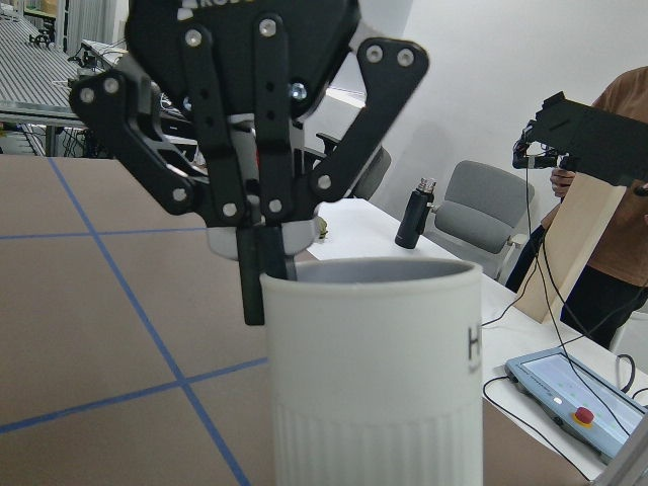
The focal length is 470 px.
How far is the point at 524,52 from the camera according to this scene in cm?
251.3

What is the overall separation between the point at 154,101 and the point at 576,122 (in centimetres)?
120.7

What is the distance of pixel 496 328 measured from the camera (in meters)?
1.150

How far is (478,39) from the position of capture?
2701 millimetres

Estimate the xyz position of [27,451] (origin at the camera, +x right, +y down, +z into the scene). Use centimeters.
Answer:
(-28.6, 20.2, 44.7)

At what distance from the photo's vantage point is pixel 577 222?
3.844ft

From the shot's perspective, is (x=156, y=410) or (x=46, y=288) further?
(x=46, y=288)

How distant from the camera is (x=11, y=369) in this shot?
1.737ft

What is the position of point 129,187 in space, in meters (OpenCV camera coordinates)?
(-0.450, -0.123, 1.074)

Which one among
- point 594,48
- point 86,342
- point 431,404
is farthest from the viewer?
point 594,48

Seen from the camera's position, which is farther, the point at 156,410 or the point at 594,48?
the point at 594,48

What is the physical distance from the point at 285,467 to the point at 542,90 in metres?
2.714

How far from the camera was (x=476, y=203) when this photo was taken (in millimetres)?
2575

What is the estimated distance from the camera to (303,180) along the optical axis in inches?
6.81

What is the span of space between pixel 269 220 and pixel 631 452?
58.1cm

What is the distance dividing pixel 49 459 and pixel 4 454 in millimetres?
40

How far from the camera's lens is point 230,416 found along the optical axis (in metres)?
0.552

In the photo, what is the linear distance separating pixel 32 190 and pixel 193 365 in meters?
0.584

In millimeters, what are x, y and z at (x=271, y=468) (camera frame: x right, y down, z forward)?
(-57, 244, 503)

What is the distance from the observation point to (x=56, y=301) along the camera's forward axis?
65.5 centimetres

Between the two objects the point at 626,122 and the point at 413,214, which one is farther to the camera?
the point at 413,214

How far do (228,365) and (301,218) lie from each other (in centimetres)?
50.2

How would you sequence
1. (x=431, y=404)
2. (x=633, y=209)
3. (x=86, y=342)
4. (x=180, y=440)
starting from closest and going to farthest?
1. (x=431, y=404)
2. (x=180, y=440)
3. (x=86, y=342)
4. (x=633, y=209)
